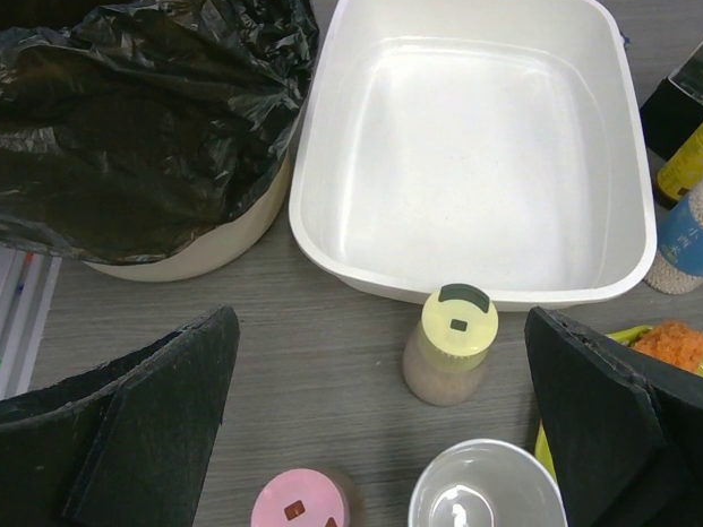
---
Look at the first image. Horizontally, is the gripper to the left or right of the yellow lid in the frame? left
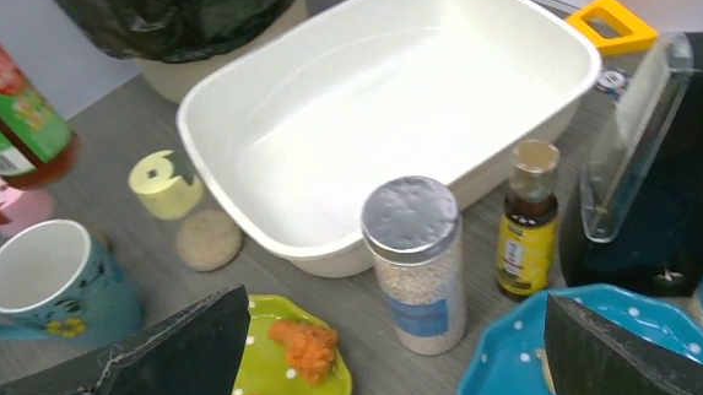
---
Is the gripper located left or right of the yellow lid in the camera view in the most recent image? right
